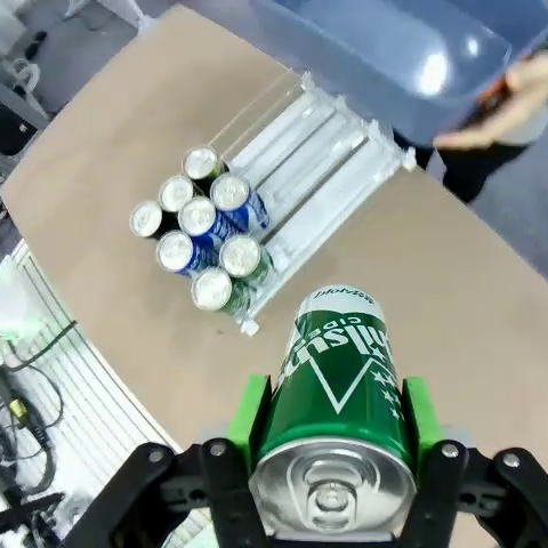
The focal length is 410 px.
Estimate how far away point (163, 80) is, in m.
0.702
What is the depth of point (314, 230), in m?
0.627
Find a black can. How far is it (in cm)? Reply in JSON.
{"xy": [151, 223], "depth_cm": 52.2}
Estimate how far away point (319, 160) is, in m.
0.644
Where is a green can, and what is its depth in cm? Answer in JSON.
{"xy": [333, 467], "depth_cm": 9.6}
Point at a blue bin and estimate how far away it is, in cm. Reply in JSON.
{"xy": [412, 63], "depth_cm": 41.9}
